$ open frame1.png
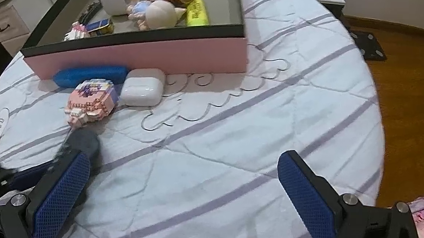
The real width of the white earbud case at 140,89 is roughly 1.7 inches.
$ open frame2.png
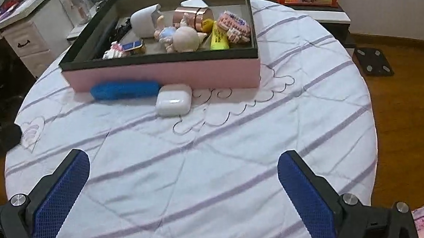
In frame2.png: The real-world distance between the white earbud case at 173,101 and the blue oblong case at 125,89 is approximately 2.9 inches.
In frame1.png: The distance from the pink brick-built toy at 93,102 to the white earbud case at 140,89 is 1.9 inches.
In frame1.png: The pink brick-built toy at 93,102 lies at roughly 8.1 inches from the camera.
